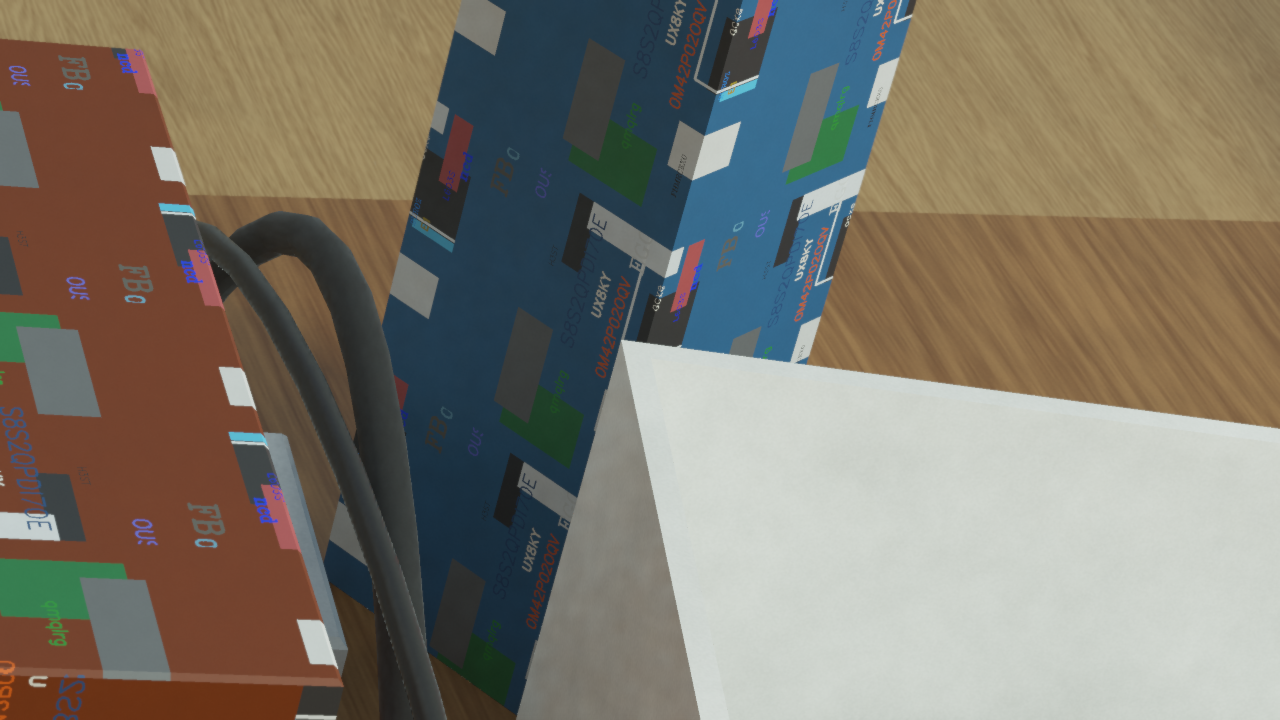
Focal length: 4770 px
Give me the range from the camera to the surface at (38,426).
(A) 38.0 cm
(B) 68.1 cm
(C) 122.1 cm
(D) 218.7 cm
B
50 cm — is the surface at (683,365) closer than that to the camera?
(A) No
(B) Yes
A
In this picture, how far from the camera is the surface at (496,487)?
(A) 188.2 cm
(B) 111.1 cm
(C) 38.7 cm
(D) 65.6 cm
B
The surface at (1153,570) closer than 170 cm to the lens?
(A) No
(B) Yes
B
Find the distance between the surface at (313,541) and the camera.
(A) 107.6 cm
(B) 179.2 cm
A
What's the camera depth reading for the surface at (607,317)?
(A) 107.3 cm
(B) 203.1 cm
A
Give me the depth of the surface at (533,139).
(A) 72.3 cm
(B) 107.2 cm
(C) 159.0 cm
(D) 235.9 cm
B
